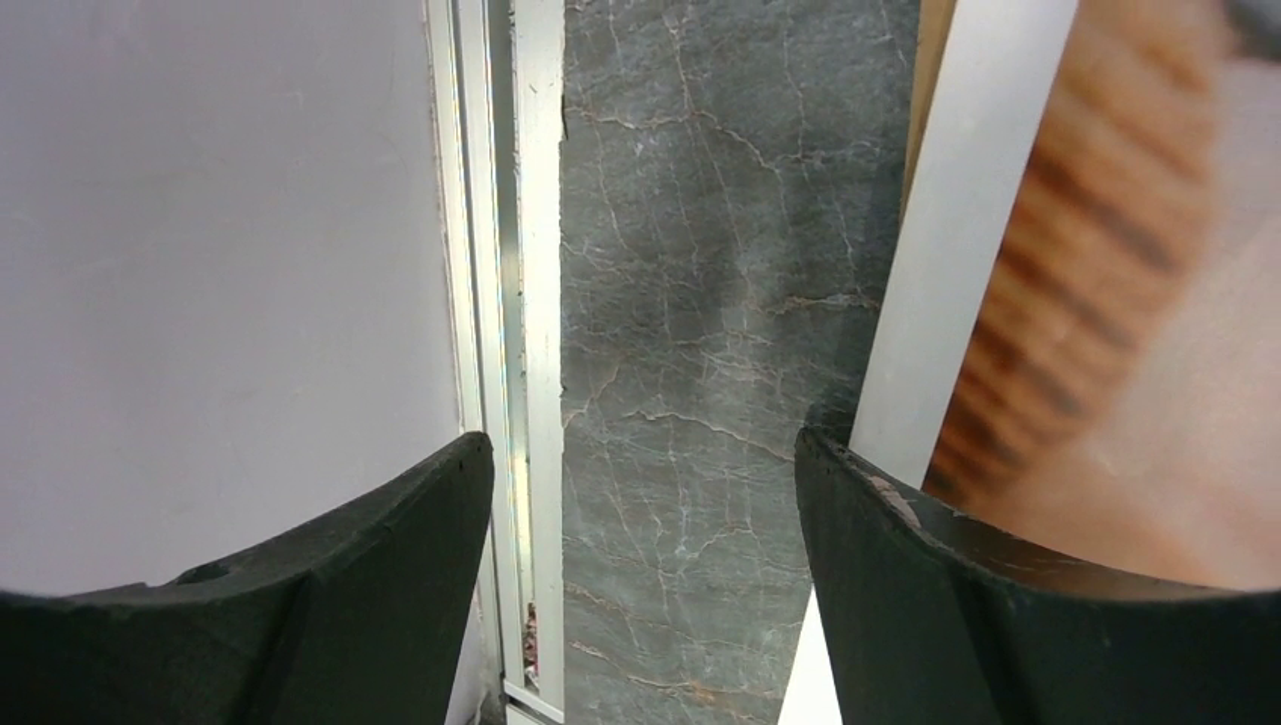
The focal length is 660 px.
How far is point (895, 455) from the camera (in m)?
0.13
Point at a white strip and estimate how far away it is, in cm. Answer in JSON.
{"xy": [999, 68], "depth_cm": 10.0}
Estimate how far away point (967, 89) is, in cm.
10.3
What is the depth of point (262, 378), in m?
0.19
